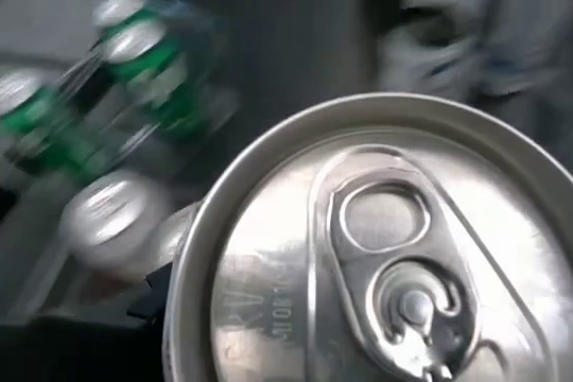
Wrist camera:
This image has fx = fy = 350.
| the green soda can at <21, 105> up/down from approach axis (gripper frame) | Up 0.9 in |
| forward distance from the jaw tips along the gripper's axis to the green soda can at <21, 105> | 9.7 in |
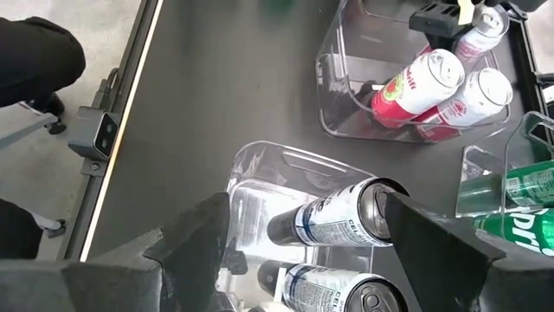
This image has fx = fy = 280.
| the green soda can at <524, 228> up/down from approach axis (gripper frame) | Down 6.0 in |
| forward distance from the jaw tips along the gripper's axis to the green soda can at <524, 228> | 8.0 in |
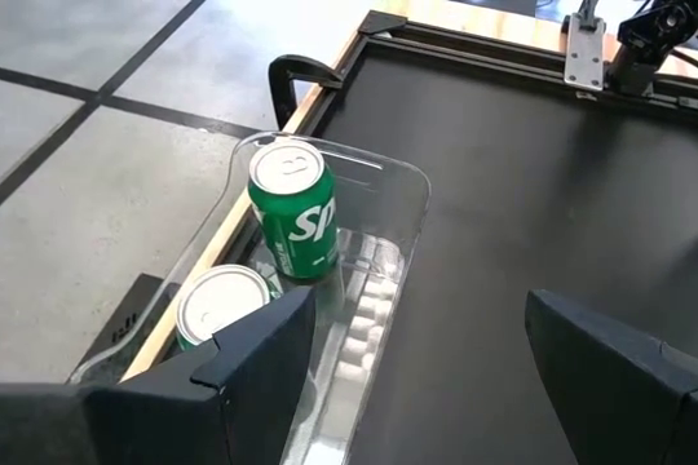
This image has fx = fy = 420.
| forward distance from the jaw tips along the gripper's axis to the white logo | 8.3 in |
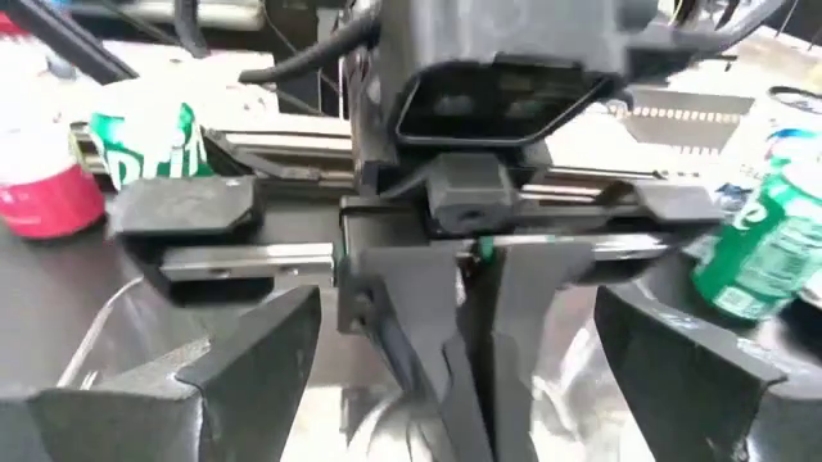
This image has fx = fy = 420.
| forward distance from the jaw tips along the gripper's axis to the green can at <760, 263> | 7.4 in |
